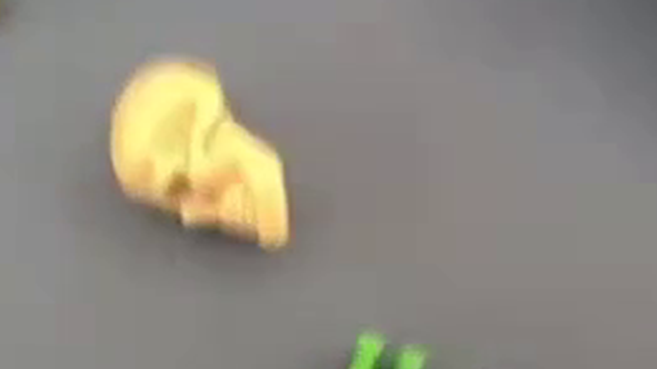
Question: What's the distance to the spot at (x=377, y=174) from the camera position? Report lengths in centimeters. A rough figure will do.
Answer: 14 cm.

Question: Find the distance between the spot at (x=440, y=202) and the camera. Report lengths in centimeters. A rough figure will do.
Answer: 14 cm.

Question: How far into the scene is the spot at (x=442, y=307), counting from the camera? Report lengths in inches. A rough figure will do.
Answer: 5 in.

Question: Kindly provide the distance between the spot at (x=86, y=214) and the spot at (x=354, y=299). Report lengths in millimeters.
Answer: 47 mm.

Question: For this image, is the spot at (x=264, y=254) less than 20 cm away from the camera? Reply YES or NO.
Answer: YES.

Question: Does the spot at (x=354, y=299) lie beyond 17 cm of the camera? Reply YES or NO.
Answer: NO.

